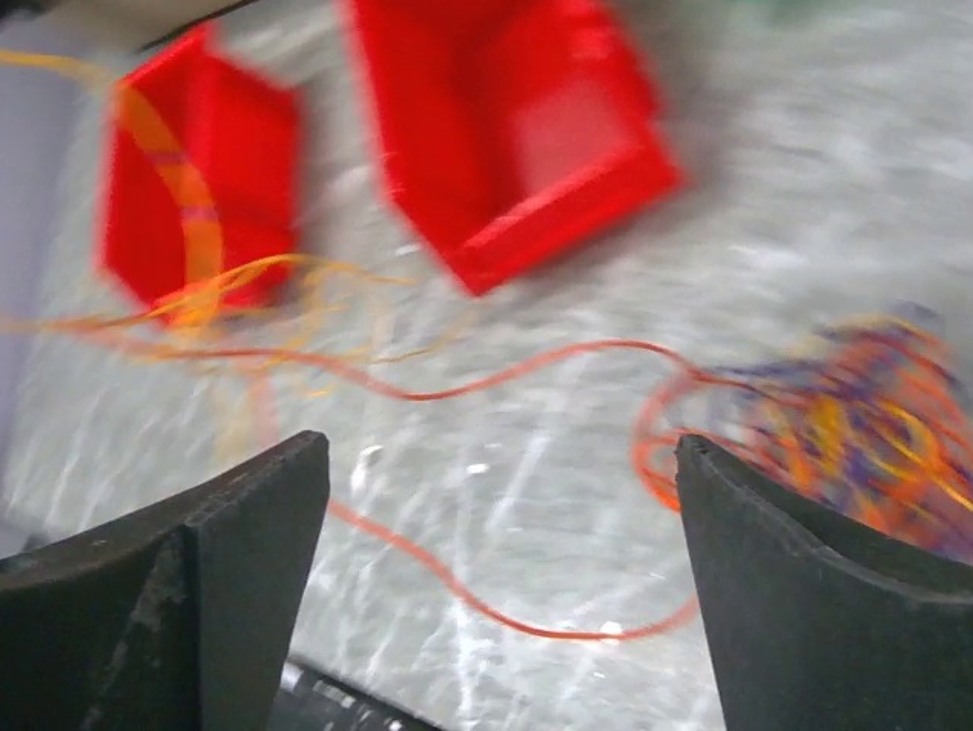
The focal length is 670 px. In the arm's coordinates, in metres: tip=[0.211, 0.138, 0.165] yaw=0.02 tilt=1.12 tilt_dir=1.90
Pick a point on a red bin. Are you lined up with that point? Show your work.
Red bin: pixel (524, 155)
Spot straight below the gripper: (719, 452)
Error right in the image ≈ -0.098 m
Error up in the image ≈ 0.160 m
Image right, in the arm's axes = (cos(yaw), sin(yaw)) = (cos(0.02), sin(0.02)) = (1.000, 0.020)
Image up, in the arm's axes = (-sin(yaw), cos(yaw)) = (-0.020, 1.000)
Move = error right × image right + error up × image up = -0.098 × (1.000, 0.020) + 0.160 × (-0.020, 1.000) = (-0.101, 0.158) m
Target = tip + move = (0.211, 0.138) + (-0.101, 0.158) = (0.110, 0.296) m
Distance to move = √((-0.101)² + 0.158²) = 0.188 m
Lined up (within 0.02 m)? 0.188 ≥ 0.02, so no
